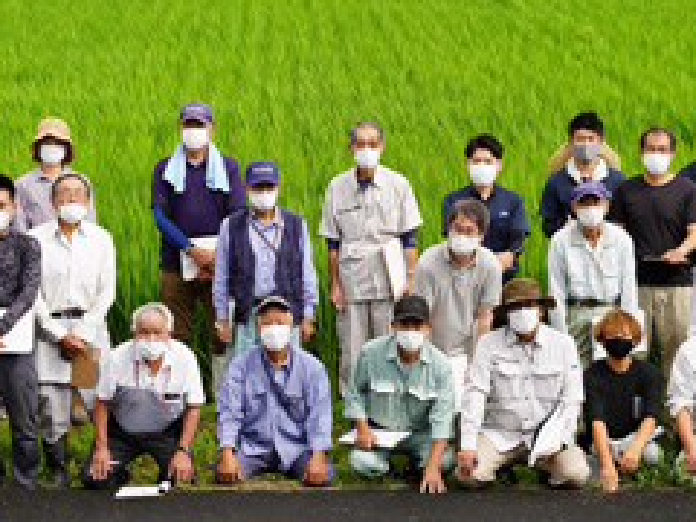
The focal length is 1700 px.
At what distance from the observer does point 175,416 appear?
8.58 m

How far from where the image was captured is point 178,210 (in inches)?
380

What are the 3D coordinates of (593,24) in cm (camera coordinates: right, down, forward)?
(348, -335, 2407)

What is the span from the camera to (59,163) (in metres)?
9.63

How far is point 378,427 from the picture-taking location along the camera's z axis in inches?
341

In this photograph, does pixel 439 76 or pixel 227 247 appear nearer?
pixel 227 247

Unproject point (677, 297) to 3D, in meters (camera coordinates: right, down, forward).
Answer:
(1.83, 0.20, 9.53)

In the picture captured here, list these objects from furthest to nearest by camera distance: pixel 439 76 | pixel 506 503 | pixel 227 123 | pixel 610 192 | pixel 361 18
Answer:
1. pixel 361 18
2. pixel 439 76
3. pixel 227 123
4. pixel 610 192
5. pixel 506 503

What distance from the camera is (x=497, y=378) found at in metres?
8.57

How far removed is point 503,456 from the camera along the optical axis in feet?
27.9

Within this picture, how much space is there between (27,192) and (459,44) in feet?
44.0

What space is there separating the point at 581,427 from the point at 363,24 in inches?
651

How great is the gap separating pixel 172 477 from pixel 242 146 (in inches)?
262

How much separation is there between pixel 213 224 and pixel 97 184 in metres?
3.48

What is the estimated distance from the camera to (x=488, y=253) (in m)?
8.97

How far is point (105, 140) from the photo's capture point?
49.1ft

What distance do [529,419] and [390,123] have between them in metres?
8.16

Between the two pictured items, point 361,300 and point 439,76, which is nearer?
point 361,300

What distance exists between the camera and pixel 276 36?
23557mm

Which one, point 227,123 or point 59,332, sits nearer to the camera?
point 59,332

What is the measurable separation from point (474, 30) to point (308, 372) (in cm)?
1585

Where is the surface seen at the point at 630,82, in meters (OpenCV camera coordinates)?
(3.08, -1.94, 18.51)

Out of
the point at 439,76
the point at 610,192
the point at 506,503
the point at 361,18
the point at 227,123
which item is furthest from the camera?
the point at 361,18
